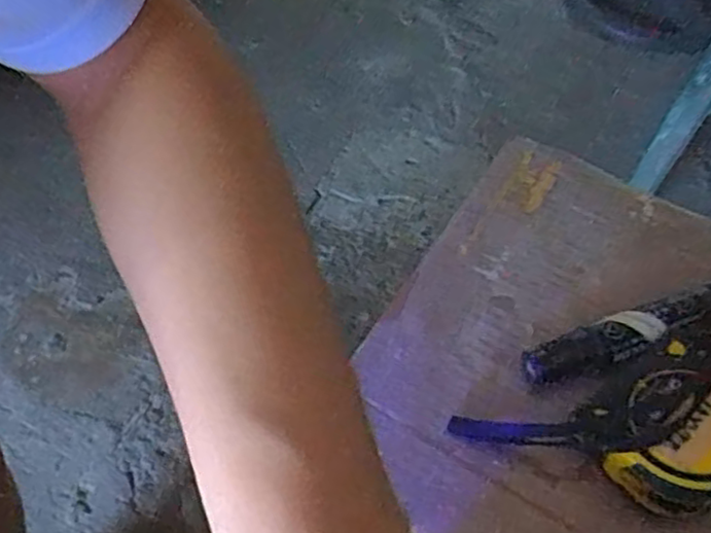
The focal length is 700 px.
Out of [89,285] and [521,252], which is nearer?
[521,252]

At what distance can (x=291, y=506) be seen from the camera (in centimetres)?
18.1

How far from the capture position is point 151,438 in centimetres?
109.6

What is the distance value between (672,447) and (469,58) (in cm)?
152.3

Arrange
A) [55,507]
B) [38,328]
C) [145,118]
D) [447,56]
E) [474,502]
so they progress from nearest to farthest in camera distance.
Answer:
1. [145,118]
2. [474,502]
3. [55,507]
4. [38,328]
5. [447,56]

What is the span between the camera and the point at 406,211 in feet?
4.616

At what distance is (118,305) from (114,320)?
0.030 meters

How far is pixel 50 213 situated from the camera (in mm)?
1340

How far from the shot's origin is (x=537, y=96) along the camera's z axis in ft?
5.448

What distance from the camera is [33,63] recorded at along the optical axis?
233 mm

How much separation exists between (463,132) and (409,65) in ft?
0.814

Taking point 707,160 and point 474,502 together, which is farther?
point 707,160

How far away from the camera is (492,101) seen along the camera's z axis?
5.324ft

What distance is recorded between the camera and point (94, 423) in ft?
3.623

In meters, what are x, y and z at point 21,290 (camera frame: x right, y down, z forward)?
(-0.611, 0.044, 1.243)

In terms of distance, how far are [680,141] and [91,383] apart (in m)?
1.086

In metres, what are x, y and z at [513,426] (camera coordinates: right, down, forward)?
(0.072, 0.073, 0.323)

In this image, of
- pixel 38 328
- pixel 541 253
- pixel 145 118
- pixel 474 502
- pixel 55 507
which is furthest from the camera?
pixel 38 328

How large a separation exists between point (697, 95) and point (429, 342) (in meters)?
1.013

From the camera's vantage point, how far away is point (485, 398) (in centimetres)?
34.8

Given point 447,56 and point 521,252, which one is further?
point 447,56

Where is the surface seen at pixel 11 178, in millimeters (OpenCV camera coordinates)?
(-689, -177, 1362)

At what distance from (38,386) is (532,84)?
1246 millimetres
